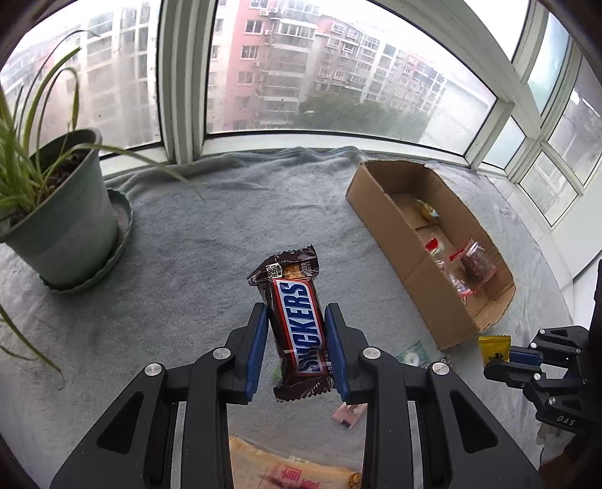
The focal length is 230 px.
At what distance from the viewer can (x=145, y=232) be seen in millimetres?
222

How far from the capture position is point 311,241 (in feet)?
0.86

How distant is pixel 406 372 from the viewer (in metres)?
0.07

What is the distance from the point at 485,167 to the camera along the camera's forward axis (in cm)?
72.1

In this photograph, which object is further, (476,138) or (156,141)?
(476,138)

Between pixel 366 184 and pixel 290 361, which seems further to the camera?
pixel 366 184

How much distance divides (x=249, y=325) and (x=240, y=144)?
0.32 metres

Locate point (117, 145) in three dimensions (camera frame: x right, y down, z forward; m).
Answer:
(-0.278, -0.163, 0.252)

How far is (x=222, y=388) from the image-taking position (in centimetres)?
6.4

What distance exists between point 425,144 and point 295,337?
25.67 inches

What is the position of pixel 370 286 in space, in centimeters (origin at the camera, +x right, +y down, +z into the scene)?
(8.1, 4.0, 24.5)

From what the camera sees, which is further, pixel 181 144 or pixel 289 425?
pixel 181 144

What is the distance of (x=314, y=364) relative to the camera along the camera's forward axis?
3.88 inches

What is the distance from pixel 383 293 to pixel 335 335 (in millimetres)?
170

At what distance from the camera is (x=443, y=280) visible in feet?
0.64

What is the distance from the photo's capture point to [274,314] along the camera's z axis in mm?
110

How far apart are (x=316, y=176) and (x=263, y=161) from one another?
0.09m

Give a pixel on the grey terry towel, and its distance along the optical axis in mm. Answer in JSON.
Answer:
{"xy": [211, 241], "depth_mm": 235}
